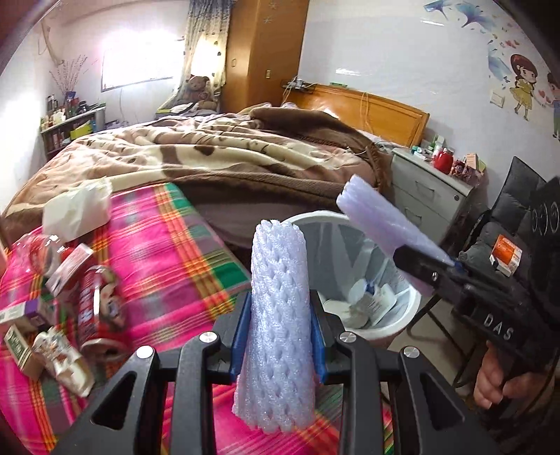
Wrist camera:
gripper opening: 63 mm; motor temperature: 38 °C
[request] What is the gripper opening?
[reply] The gripper opening is 63 mm.
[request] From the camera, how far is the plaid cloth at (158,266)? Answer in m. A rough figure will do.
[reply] Estimated at 0.23 m.
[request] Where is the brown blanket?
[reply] The brown blanket is on the bed.
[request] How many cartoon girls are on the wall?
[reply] There is one cartoon girl on the wall.
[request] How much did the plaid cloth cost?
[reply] Can't tell from the photo.
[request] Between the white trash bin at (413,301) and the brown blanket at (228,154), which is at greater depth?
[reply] The brown blanket lies farther out.
